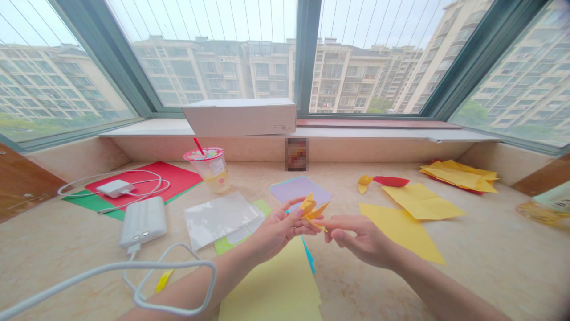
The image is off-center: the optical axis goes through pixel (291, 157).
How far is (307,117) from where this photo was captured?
0.765 meters

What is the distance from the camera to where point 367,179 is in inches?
18.56

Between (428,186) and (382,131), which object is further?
(382,131)

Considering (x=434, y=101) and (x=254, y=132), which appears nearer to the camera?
(x=254, y=132)

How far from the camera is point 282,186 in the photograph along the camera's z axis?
0.485 meters

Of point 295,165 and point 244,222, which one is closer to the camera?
point 244,222

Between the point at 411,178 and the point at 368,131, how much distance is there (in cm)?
28.8

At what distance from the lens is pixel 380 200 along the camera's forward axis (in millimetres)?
424

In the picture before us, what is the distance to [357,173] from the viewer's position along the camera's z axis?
0.572 metres

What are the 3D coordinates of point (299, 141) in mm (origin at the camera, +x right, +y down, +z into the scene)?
(29, -82, 535)

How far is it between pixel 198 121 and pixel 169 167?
0.290 metres

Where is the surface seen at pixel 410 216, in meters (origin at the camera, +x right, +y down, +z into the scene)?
(0.311, 0.204, 0.371)

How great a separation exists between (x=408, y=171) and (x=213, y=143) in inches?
32.38

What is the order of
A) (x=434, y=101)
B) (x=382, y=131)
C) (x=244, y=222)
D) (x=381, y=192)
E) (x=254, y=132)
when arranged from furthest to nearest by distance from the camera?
(x=434, y=101) → (x=382, y=131) → (x=254, y=132) → (x=381, y=192) → (x=244, y=222)

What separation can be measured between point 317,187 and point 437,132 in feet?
2.055

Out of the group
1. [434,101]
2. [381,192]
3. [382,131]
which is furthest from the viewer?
[434,101]

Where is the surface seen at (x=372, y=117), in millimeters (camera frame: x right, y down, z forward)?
(431, -287, 759)

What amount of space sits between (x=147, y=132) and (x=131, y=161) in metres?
0.224

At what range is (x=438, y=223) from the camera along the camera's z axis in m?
0.352

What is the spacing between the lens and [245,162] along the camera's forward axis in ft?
2.084

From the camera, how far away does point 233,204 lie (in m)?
0.395

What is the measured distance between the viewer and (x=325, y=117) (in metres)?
0.763

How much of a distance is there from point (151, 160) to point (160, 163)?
0.146 ft
